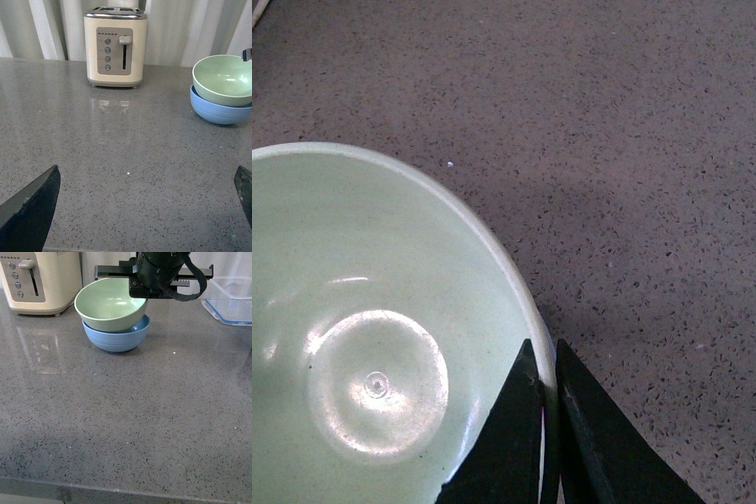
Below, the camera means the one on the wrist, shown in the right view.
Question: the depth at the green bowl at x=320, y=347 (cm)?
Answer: 15 centimetres

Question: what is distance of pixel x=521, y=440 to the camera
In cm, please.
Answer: 7 centimetres

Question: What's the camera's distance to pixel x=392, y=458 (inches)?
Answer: 6 inches

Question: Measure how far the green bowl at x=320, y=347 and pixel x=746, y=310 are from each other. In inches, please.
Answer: 7 inches

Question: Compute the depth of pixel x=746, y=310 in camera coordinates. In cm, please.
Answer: 20 centimetres

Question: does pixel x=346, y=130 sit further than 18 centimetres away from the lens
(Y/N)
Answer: Y

